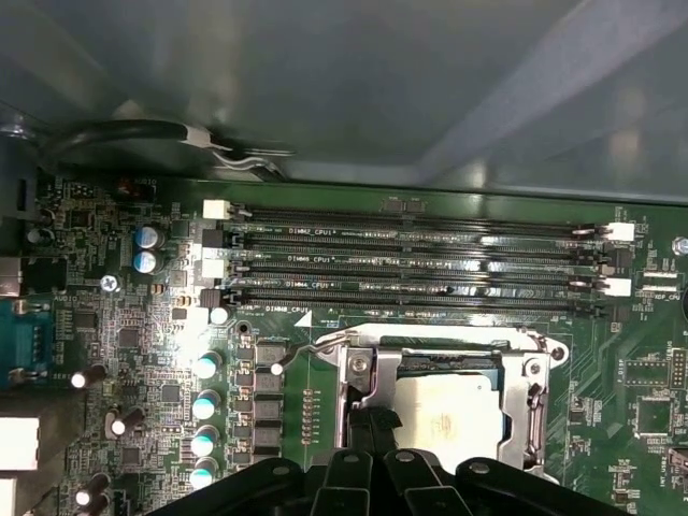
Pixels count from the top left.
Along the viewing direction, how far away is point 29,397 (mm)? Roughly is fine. 144
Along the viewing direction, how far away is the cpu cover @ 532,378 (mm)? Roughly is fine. 166
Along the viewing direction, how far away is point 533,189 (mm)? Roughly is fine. 165
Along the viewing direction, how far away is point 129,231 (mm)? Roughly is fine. 159
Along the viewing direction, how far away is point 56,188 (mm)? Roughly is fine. 157
